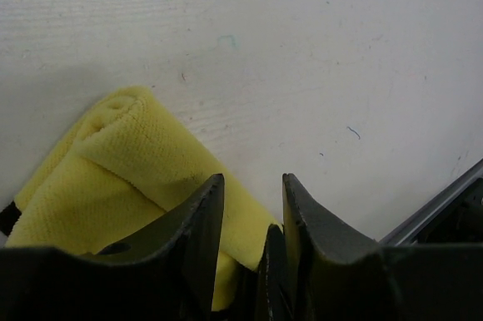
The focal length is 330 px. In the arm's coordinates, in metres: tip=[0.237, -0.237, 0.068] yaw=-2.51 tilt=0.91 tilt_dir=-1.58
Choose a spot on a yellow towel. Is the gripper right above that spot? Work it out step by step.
Yellow towel: at (128, 163)
Spot straight below the gripper: (221, 163)
Gap right in the image ≈ -0.047 m
Gap up in the image ≈ 0.008 m
Image right, in the arm's axes = (cos(yaw), sin(yaw)) = (cos(-2.51), sin(-2.51)) = (-0.807, -0.590)
Image up, in the arm's axes = (-sin(yaw), cos(yaw)) = (0.590, -0.807)
Move = gap right · image right + gap up · image up = -0.047 · (-0.807, -0.590) + 0.008 · (0.590, -0.807) = (0.043, 0.021) m
New position = tip + move = (0.237, -0.237) + (0.043, 0.021) = (0.280, -0.216) m
Distance to move = √(0.043² + 0.021²) = 0.048 m
Lined up (within 0.02 m)? 0.048 ≥ 0.02, so no
